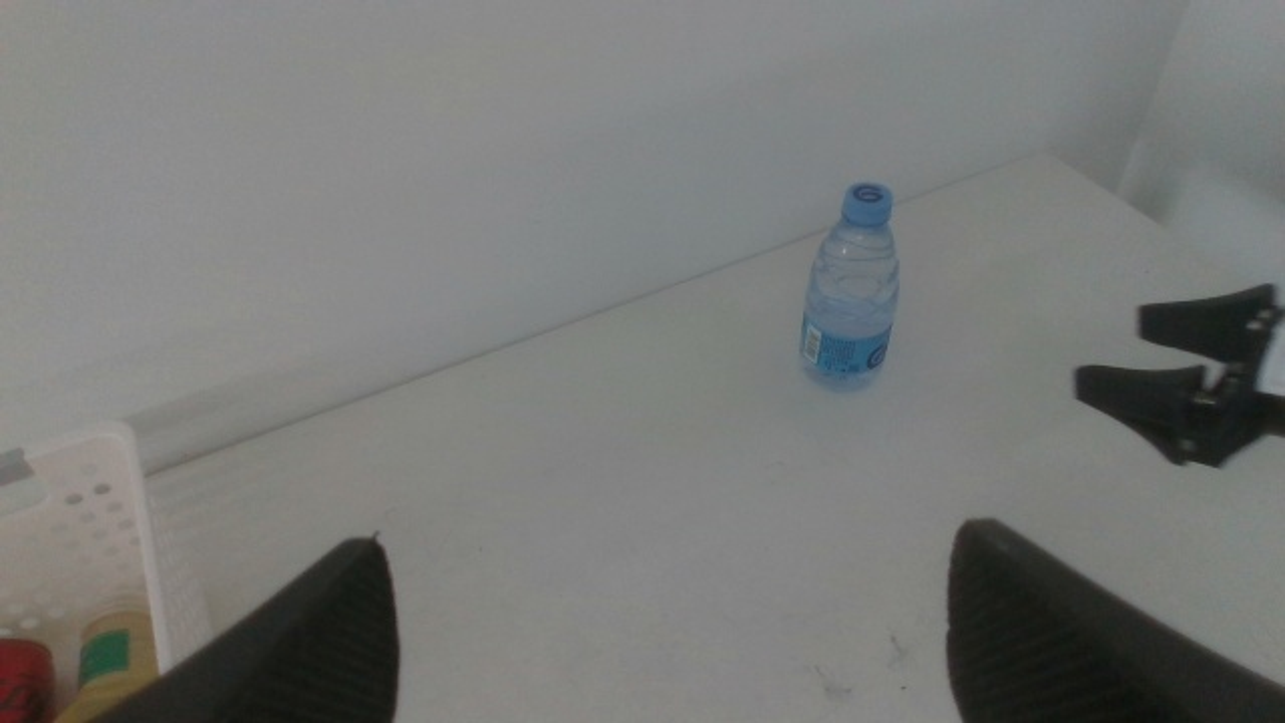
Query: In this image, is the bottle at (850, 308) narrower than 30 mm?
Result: no
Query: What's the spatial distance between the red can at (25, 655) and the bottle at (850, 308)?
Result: 551 mm
